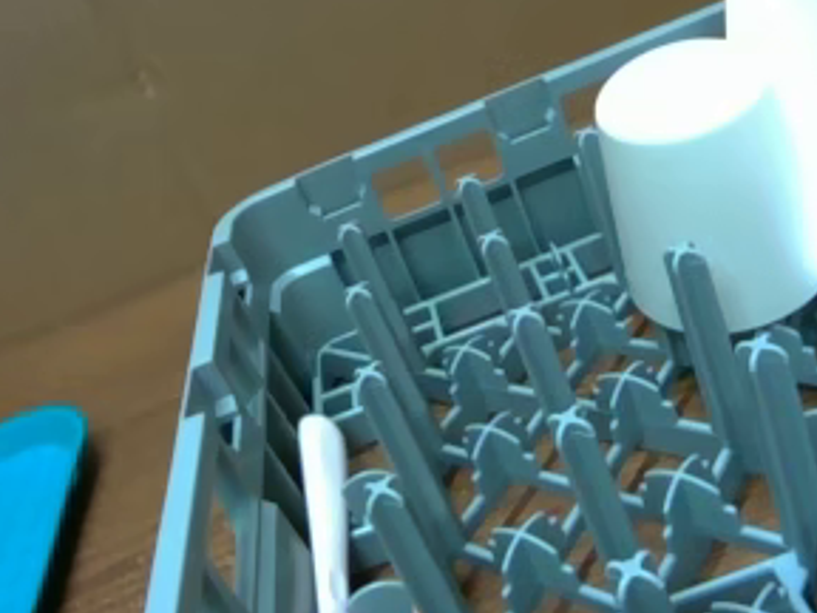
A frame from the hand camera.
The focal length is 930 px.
1. What is the longest dimension of the small cup at (713, 185)?
10 cm
2. Planning a pinch grasp on the small cup at (713, 185): how wide is it?
7 cm
3. Give me the range from the camera to the small cup at (713, 185).
29 cm
